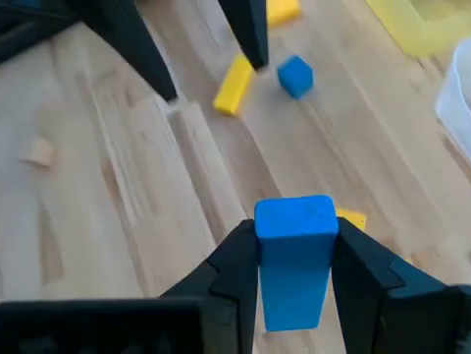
nearer the camera, the blue cube at (295, 76) or the blue bar block at (294, 258)	the blue bar block
width of the blue cube at (295, 76) in scene	39 mm
the yellow bar at (233, 84) distance to camera	388 mm
